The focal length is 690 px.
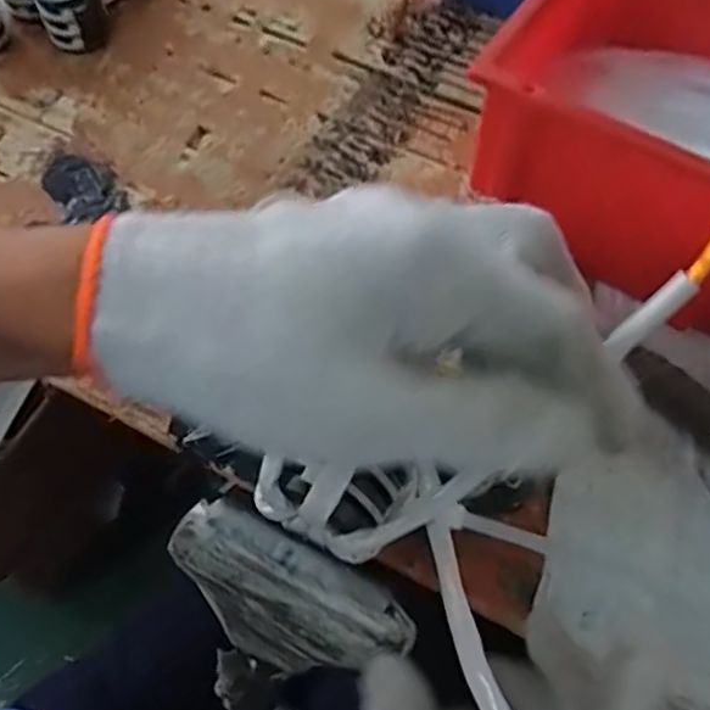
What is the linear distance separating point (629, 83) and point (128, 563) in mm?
1082

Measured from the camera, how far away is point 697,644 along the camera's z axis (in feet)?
1.20

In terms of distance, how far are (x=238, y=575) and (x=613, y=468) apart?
0.26 metres

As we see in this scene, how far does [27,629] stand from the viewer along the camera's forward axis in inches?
45.03

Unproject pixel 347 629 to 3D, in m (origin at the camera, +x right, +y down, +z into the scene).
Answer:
(-0.004, 0.110, 0.256)

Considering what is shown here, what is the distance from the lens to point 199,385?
185 mm

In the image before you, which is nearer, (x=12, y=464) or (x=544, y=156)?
(x=544, y=156)

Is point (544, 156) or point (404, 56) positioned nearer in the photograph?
point (544, 156)

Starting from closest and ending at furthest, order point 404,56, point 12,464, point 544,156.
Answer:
point 544,156 < point 404,56 < point 12,464

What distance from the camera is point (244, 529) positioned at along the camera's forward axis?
275 millimetres

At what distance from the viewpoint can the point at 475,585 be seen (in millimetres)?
382

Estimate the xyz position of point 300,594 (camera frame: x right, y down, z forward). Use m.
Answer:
(-0.023, 0.098, 0.263)

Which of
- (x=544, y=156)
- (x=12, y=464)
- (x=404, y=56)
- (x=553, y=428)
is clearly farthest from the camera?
(x=12, y=464)

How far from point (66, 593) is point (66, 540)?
0.639 ft

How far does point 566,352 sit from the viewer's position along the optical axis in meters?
0.20

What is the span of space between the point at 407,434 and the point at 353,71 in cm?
47.8

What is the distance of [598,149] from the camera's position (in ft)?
1.29

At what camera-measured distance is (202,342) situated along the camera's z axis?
183mm

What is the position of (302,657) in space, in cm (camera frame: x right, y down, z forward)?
(-2.2, 12.5, 26.3)

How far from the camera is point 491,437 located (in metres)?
0.19

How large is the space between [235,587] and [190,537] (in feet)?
0.09

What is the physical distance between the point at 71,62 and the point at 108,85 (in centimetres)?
4.0
